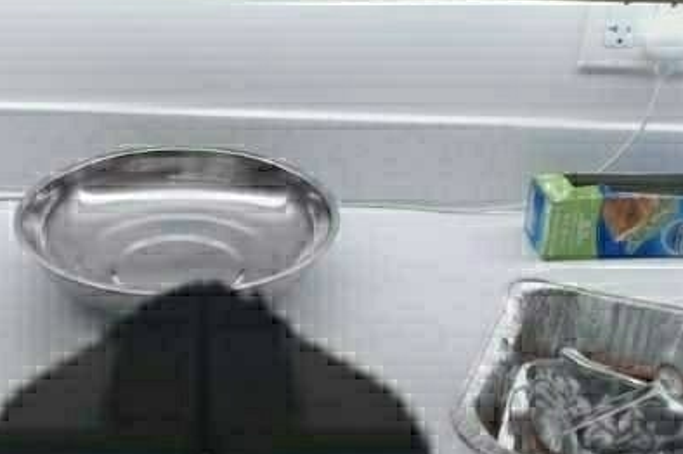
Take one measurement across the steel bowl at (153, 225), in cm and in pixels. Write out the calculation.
Physical size ~ 26.2 cm
Edge pixels: (26, 247), (328, 196)
Size in pixels = sqrt((328 - 26)**2 + (247 - 196)**2) = 306 px
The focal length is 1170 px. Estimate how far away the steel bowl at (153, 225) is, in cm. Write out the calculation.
Depth = focal length * physical size / size in pixels = 1170 * 26.2 / 306 = 100.2 cm
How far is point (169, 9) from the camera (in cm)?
103.4
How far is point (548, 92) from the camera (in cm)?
104.9
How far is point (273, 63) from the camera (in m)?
1.052
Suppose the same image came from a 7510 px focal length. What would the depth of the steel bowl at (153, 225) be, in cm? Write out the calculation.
Depth = focal length * physical size / size in pixels = 7510 * 26.2 / 306 = 643.0 cm
